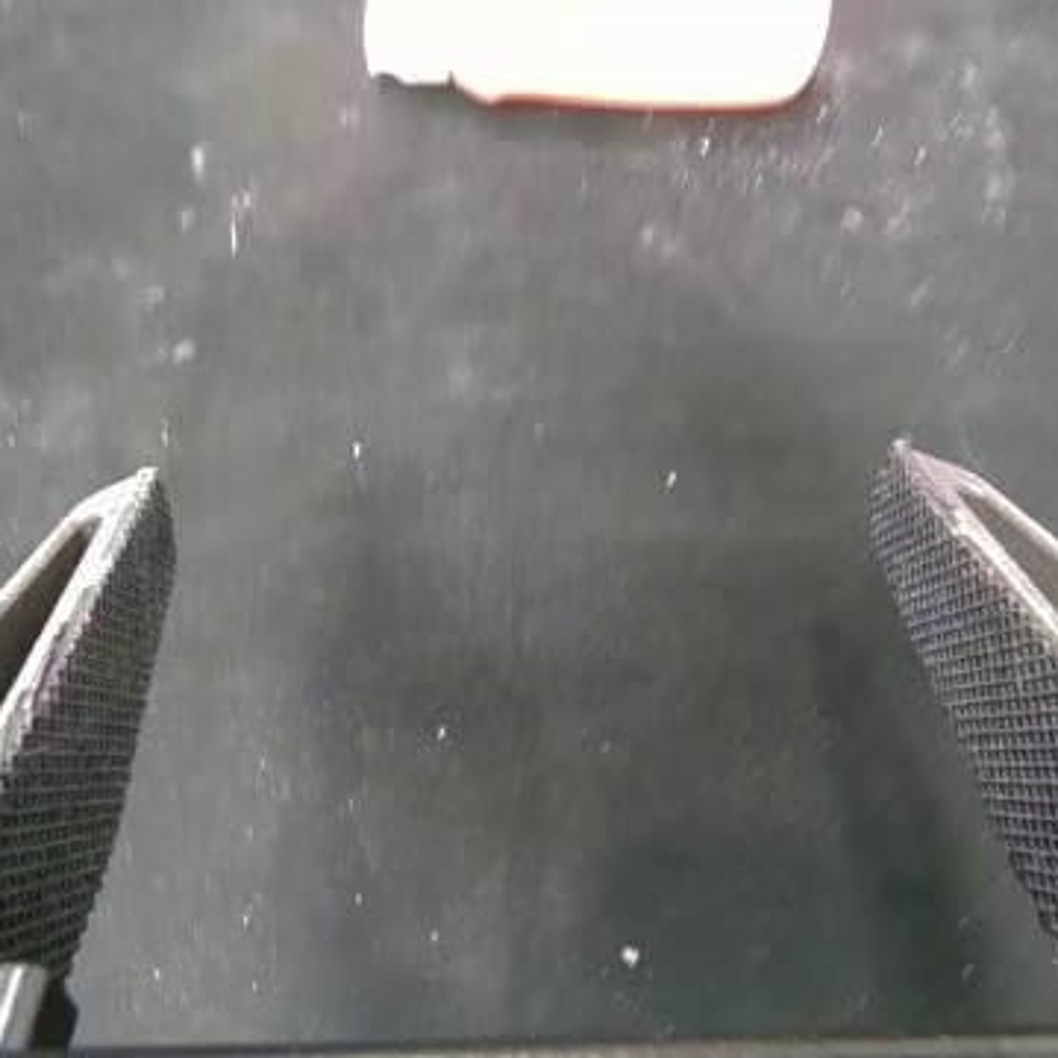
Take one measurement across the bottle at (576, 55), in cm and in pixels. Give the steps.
True span: about 11.7 cm
Endpoints: (365, 55), (818, 55)
Apparent span = 818 - 365 = 453 px
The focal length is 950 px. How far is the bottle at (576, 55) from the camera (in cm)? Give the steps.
Distance from the camera = focal length * true span / apparent span = 950 * 11.7 / 453 = 24.5 cm
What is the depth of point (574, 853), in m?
0.19
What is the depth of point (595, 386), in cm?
22.5
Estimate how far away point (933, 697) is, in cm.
19.6
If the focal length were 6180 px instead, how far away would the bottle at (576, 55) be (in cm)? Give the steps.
Distance from the camera = focal length * true span / apparent span = 6180 * 11.7 / 453 = 159.6 cm
